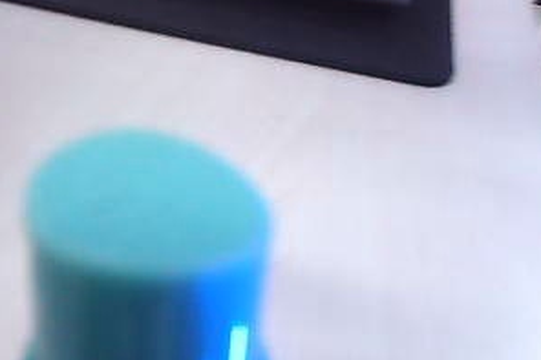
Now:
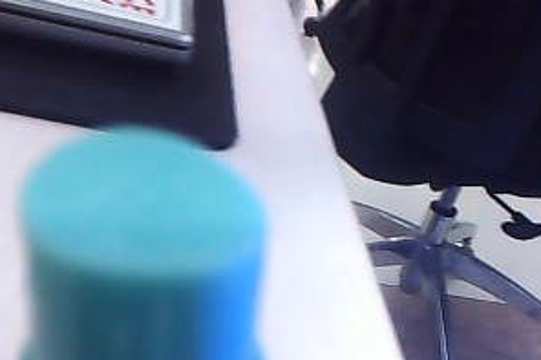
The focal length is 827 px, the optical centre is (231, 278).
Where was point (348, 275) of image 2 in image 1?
out of view
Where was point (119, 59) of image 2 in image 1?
[342, 3]
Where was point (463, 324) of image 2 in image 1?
out of view
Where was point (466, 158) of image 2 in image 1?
out of view
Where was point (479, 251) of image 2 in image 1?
out of view
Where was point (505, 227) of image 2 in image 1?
out of view
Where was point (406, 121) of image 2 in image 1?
out of view
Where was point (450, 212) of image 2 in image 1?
out of view
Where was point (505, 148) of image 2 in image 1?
out of view
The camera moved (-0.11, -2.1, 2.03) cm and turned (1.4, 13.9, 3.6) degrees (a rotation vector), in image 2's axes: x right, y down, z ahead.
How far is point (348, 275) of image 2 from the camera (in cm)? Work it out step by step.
In image 1: out of view, so can't triangulate
Depth ≈ 28.6 cm
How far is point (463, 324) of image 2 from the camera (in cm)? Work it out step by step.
In image 1: out of view, so can't triangulate
Depth ≈ 154.3 cm
